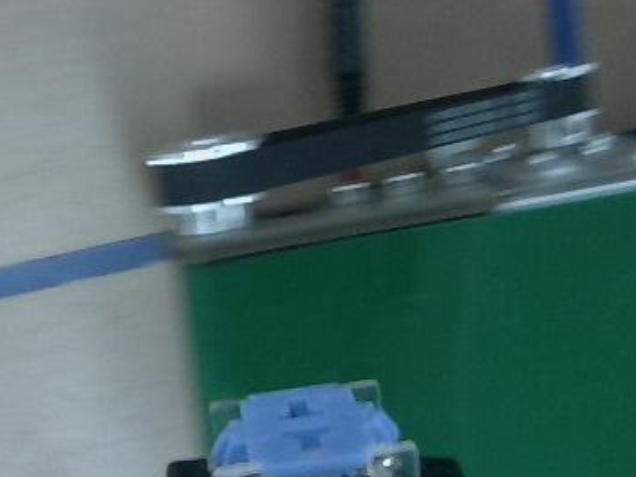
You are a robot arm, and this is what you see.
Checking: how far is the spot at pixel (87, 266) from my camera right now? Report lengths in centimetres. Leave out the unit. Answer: 26.4
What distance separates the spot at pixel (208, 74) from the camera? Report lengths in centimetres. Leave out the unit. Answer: 25.7
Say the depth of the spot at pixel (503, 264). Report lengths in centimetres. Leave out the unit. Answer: 20.9
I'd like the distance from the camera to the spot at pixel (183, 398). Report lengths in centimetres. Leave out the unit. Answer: 27.9
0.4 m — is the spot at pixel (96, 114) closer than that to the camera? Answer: Yes.
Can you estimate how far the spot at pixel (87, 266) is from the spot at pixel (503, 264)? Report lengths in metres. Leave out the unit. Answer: 0.131
